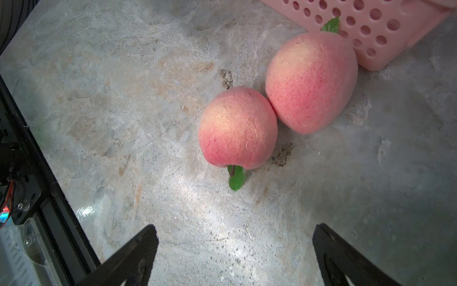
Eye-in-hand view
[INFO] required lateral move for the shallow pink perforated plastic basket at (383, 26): right
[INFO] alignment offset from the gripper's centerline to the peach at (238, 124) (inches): right 0.2, up 1.7
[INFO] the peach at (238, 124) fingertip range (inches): 2.7
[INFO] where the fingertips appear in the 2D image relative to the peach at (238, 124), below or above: below
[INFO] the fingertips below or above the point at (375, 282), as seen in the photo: above
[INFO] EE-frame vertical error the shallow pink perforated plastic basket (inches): up 4.2
